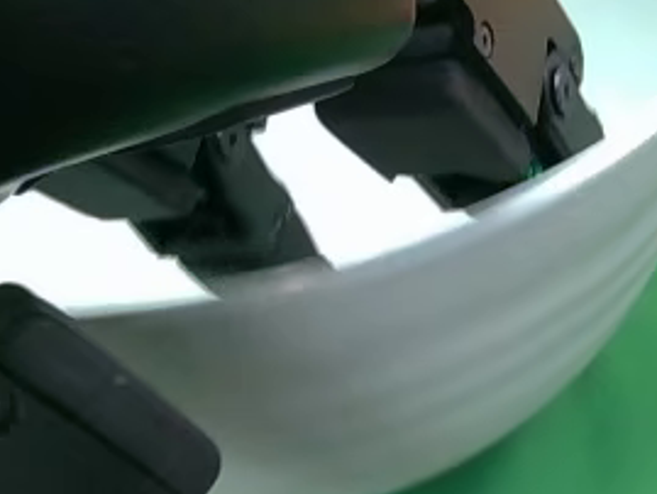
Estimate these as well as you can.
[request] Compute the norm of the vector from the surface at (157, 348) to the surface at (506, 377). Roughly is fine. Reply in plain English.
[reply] The distance is about 7 centimeters.
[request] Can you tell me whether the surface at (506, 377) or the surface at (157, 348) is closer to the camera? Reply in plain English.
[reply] The surface at (157, 348) is nearer.
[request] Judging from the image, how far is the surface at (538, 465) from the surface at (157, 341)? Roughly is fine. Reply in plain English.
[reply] Roughly 13 centimeters in a straight line.
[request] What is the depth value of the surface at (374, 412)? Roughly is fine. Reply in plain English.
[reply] Roughly 14 centimeters.
